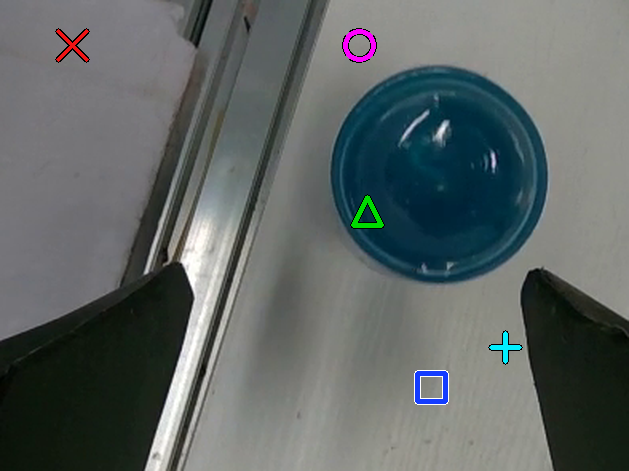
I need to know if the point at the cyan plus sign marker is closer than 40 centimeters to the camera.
yes
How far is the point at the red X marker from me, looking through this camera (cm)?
The estimated depth of the point at the red X marker from the camera is 25.3 centimeters.
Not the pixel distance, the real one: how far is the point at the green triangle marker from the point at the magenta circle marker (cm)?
distance from the point at the green triangle marker to the point at the magenta circle marker is roughly 10.1 centimeters
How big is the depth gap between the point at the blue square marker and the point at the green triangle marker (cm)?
The camera's distance to the point at the blue square marker is greater than its distance to the point at the green triangle marker by 6.4 centimeters.
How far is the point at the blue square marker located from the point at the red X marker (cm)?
Taking depth into account, the point at the blue square marker and the point at the red X marker are 19.5 centimeters apart.
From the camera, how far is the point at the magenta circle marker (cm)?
Relative to the camera, the point at the magenta circle marker sits at a depth of 25.3 centimeters.
